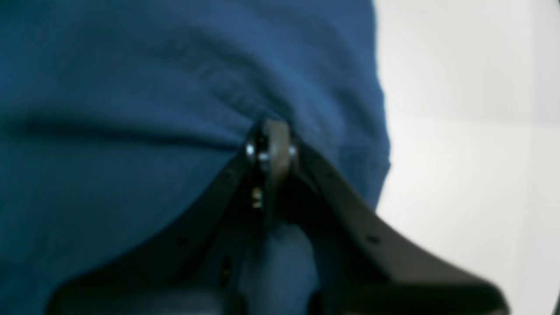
lens-to-spot at (463, 254) distance - 14.2 centimetres
the spot at (456, 97) range from camera - 16.0 centimetres
camera range to the spot at (516, 246) - 15.0 centimetres
